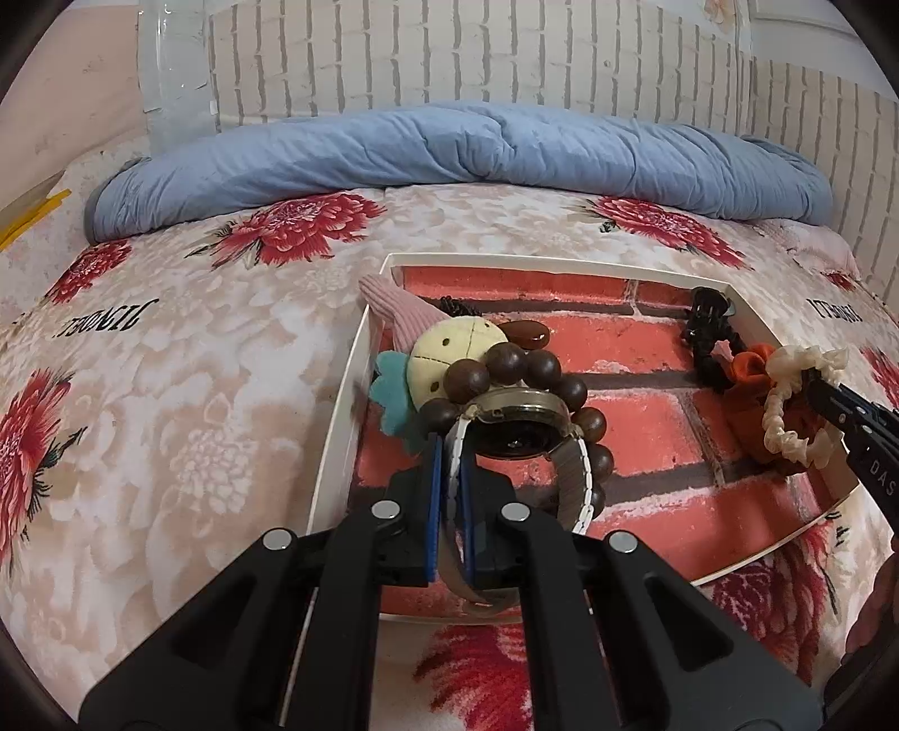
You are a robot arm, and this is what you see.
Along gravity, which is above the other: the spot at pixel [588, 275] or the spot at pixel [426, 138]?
The spot at pixel [426, 138]
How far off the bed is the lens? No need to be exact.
15 cm
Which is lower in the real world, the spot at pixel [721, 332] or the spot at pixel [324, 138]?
The spot at pixel [721, 332]
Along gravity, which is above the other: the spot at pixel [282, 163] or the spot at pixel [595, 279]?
The spot at pixel [282, 163]
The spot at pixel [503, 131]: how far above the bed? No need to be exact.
10 cm
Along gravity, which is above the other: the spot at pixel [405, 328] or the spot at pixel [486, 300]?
The spot at pixel [405, 328]
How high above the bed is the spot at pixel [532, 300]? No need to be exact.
0 cm
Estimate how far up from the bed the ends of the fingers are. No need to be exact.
3 cm
